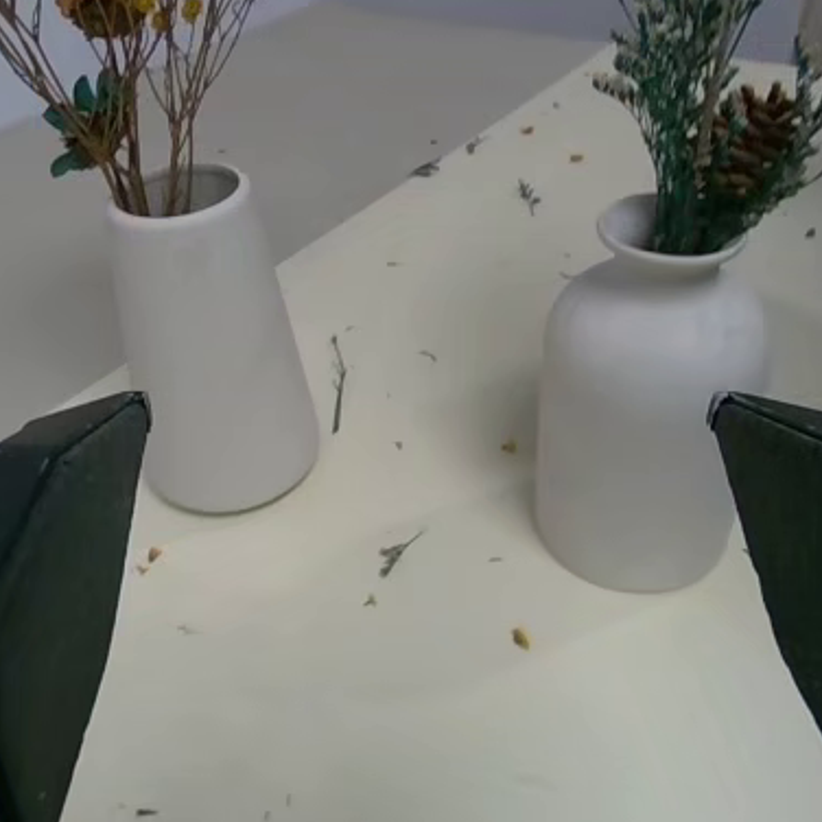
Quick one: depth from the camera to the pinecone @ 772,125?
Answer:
The camera is 246 millimetres from the pinecone @ 772,125.
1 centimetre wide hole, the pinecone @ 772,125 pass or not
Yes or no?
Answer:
No
